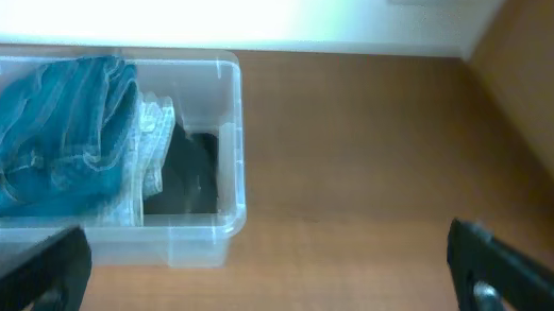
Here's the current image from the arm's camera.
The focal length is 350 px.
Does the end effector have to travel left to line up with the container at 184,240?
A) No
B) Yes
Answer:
B
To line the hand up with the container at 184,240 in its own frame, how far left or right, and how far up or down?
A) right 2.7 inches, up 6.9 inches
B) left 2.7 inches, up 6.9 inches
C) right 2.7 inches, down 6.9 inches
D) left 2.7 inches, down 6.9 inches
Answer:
D
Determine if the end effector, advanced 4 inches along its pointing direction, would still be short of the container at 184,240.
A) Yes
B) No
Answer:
A
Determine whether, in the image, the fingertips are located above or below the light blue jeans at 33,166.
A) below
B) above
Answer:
A
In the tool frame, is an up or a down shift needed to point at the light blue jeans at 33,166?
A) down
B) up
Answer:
A
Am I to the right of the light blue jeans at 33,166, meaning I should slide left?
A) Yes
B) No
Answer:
A
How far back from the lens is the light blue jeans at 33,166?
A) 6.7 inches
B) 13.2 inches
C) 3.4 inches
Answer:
B
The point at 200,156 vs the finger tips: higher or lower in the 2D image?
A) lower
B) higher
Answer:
B
